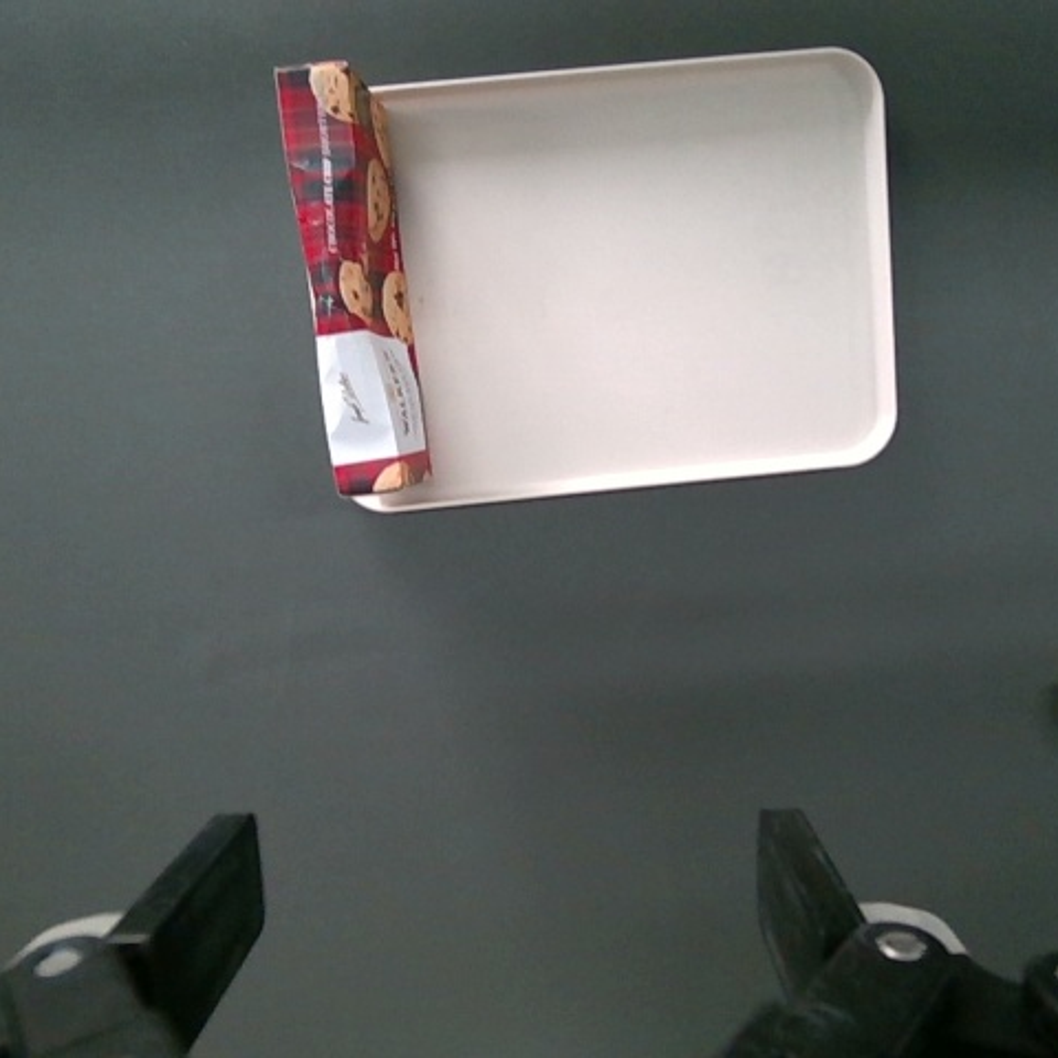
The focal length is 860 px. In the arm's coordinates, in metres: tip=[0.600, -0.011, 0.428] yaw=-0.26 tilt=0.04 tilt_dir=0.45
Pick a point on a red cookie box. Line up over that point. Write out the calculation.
Red cookie box: at (331, 120)
Spot straight below the gripper: (523, 534)
Gap right in the picture ≈ -0.096 m
Gap up in the picture ≈ 0.232 m
Picture right, in the arm's axes = (cos(yaw), sin(yaw)) = (cos(-0.26), sin(-0.26)) = (0.966, -0.257)
Picture up, in the arm's axes = (-sin(yaw), cos(yaw)) = (0.257, 0.966)
Move = gap right × picture right + gap up × picture up = -0.096 × (0.966, -0.257) + 0.232 × (0.257, 0.966) = (-0.033, 0.249) m
New position = tip + move = (0.600, -0.011) + (-0.033, 0.249) = (0.567, 0.238) m
Distance to move = √((-0.033)² + 0.249²) = 0.251 m
Lined up already (within 0.02 m)? 0.251 ≥ 0.02, so no
